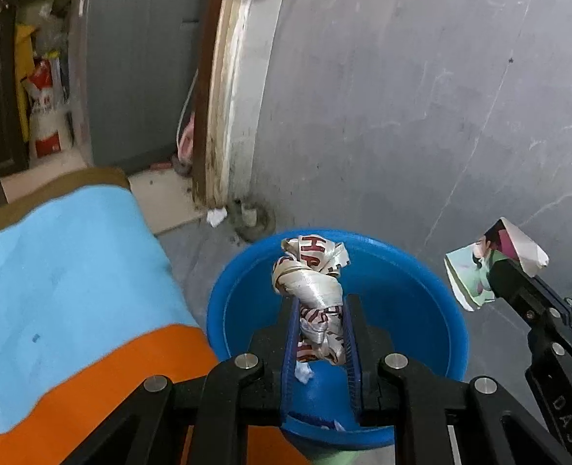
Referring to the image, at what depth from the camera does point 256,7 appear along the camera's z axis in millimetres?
595

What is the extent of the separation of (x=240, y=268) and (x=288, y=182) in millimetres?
565

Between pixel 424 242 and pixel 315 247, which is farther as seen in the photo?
pixel 424 242

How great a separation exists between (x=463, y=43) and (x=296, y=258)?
1.633 feet

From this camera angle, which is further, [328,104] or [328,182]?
[328,182]

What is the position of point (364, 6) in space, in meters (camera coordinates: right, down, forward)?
(0.147, -0.465, 0.465)

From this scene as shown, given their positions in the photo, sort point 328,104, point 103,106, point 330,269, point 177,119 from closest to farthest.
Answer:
point 330,269
point 328,104
point 103,106
point 177,119

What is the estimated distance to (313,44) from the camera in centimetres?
60.1

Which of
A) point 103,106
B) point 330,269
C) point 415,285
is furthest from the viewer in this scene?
point 103,106

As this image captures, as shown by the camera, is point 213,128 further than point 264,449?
Yes

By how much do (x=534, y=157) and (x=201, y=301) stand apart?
79.2 cm

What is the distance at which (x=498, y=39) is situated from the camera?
0.311 meters

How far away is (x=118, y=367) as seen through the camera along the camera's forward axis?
0.100m

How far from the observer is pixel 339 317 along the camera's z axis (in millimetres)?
112

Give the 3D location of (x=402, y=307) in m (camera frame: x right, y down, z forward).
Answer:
(0.147, 0.097, 0.352)

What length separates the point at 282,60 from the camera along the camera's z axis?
2.268ft

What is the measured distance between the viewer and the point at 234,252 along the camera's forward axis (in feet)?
2.860

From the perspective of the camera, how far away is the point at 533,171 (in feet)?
1.158

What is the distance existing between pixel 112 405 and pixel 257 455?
0.196 feet

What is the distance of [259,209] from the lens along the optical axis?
0.971 metres

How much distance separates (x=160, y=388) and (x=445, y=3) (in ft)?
1.985

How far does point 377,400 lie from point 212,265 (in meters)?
0.801

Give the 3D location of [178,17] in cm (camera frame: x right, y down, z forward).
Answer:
(-39.3, -72.5, 77.7)
